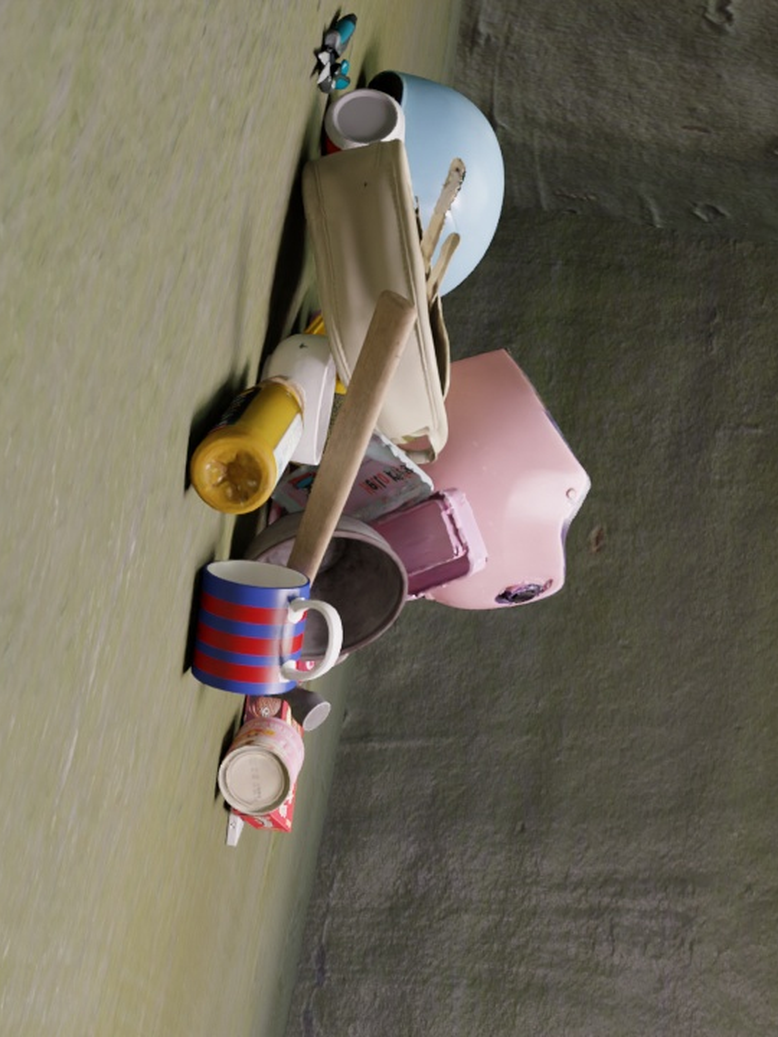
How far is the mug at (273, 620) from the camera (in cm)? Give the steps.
Edge pixels: (193, 628), (343, 629)
True size ≈ 10.3 cm
Size in pixels = √((343 − 193)² + (629 − 628)²) = 150 px
Focal length ≈ 1320 px
Distance = focal length × true size / size in pixels = 1320 × 10.3 / 150 = 90.6 cm
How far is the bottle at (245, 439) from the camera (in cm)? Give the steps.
Edge pixels: (290, 386), (209, 507)
True size ≈ 9.7 cm
Size in pixels = √((290 − 209)² + (507 − 386)²) = 146 px
Distance = focal length × true size / size in pixels = 1320 × 9.7 / 146 = 87.7 cm
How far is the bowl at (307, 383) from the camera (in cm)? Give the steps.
Edge pixels: (281, 341), (317, 464)
True size ≈ 10.2 cm
Size in pixels = √((317 − 281)² + (464 − 341)²) = 128 px
Distance = focal length × true size / size in pixels = 1320 × 10.2 / 128 = 105.2 cm
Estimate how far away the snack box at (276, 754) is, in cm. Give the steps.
Edge pixels: (272, 698), (264, 829)
True size ≈ 13.0 cm
Size in pixels = √((272 − 264)² + (829 − 698)²) = 131 px
Distance = focal length × true size / size in pixels = 1320 × 13.0 / 131 = 131.0 cm
